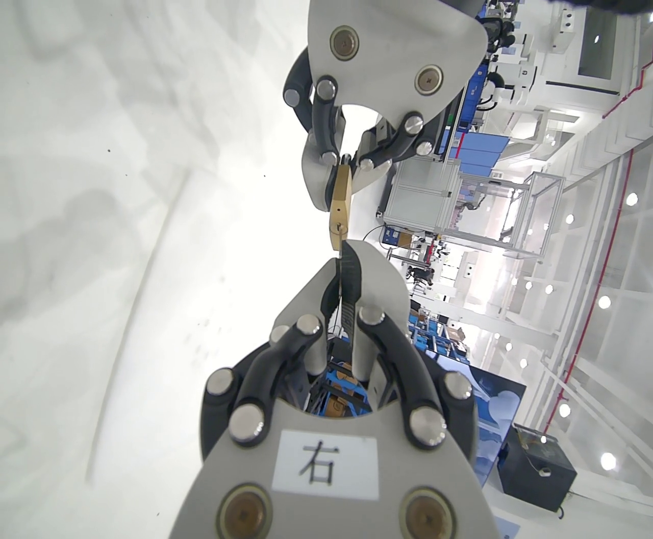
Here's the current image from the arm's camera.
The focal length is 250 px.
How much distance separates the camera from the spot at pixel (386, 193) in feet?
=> approximately 10.4 feet
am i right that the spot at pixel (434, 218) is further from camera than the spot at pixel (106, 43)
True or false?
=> true
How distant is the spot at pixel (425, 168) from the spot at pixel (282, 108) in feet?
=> approximately 9.2 feet
